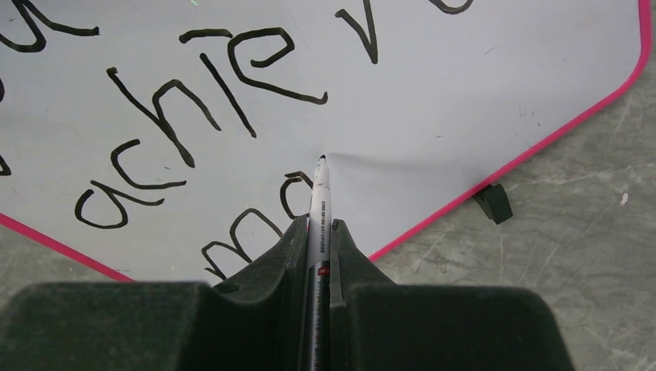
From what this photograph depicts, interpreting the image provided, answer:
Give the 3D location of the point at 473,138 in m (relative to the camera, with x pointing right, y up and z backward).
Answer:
(0.089, 0.029, -0.212)

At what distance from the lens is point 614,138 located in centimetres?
23.5

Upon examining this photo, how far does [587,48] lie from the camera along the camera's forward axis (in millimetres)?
194

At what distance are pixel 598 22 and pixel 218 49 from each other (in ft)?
0.680

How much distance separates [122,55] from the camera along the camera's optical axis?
14.7 centimetres

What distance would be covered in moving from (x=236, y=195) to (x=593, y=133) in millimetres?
251

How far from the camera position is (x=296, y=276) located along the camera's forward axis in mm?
97

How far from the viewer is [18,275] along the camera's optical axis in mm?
369

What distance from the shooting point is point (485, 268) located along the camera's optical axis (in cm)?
25.3

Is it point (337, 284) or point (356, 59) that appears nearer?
point (337, 284)

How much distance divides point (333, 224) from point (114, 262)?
0.510ft

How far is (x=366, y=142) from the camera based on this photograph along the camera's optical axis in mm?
197

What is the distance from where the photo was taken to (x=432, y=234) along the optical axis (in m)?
0.263

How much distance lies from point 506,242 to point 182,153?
230 millimetres

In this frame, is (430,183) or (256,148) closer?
(256,148)

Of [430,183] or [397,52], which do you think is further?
[430,183]

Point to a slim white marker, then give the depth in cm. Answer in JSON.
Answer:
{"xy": [319, 193], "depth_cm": 15.8}

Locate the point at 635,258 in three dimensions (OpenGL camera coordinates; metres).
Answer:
(0.209, -0.052, -0.230)
